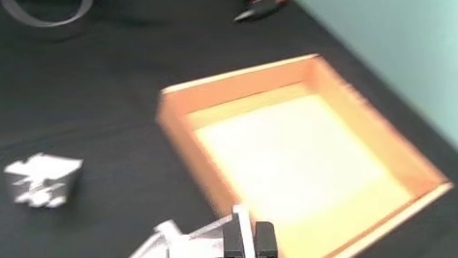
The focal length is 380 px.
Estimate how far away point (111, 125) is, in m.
0.352
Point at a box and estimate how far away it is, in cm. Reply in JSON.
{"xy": [279, 138], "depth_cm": 39.8}
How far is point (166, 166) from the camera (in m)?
0.337
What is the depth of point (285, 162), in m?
0.376
